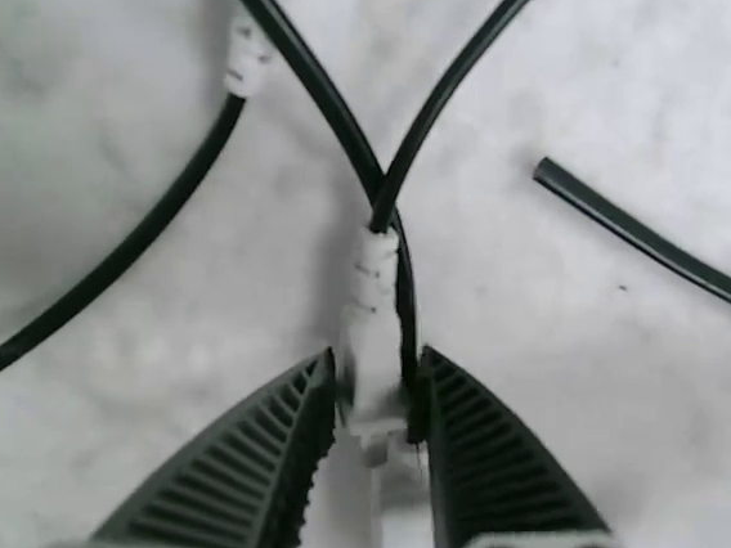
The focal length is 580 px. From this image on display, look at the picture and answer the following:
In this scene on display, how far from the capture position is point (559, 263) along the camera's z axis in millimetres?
111

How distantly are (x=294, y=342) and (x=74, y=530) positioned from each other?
0.293 ft

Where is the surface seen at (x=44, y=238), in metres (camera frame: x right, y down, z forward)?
(-0.065, -0.007, 0.117)

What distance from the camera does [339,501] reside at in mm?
148

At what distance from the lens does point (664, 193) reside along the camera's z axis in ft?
0.334

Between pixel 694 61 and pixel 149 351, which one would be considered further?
pixel 149 351

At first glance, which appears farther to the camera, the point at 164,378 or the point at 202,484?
the point at 164,378

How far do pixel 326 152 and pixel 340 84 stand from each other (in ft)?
0.042

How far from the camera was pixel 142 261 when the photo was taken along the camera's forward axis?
118mm

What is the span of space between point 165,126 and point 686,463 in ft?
0.441

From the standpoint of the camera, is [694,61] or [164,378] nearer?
[694,61]

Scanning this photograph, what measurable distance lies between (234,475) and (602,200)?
0.254 ft

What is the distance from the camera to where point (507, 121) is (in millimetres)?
98

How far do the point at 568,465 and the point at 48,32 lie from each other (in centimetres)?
13.7

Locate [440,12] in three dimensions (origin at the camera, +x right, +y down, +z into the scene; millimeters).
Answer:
(12, -41, 91)

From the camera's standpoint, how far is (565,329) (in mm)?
119

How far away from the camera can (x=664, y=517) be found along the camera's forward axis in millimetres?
145

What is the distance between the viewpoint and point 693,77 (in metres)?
0.092

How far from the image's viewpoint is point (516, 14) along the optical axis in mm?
88

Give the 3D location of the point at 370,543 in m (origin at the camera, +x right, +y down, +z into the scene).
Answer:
(0.001, 0.071, 0.157)
